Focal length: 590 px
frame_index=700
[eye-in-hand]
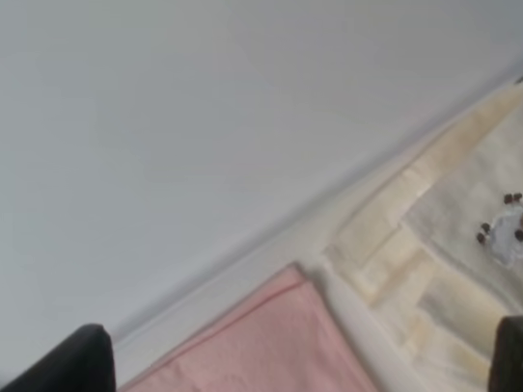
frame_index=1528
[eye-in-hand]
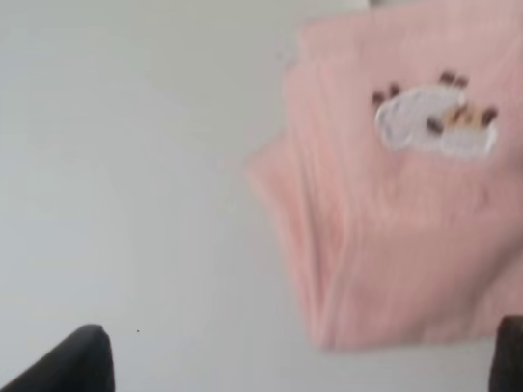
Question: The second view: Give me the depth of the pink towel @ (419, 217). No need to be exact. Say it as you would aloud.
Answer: Thirty-three centimetres.

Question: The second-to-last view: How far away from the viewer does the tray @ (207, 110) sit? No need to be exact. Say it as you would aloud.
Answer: Twenty-eight centimetres.

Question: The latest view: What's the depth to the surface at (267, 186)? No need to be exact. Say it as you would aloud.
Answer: Thirty-six centimetres.

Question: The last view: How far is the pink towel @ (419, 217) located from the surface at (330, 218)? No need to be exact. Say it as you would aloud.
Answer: Five centimetres.

